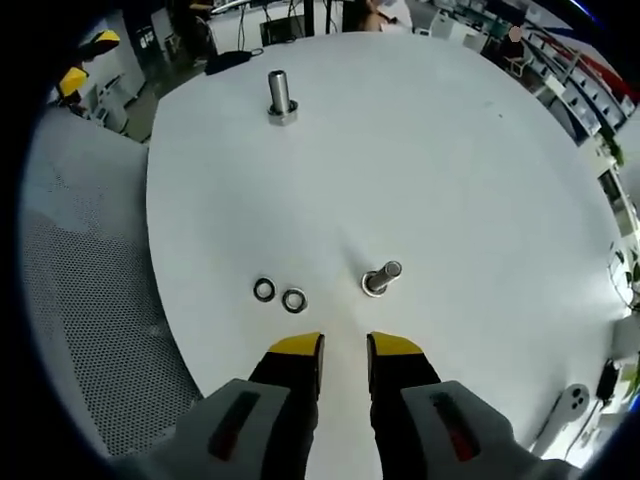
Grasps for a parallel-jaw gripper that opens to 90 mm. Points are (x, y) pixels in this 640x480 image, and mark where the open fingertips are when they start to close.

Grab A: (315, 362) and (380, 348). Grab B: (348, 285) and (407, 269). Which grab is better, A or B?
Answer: B

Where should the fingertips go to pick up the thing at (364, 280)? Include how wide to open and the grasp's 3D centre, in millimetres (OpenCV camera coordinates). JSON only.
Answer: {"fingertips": [[350, 297], [406, 261]], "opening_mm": 43, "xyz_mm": [27, 24, 128]}

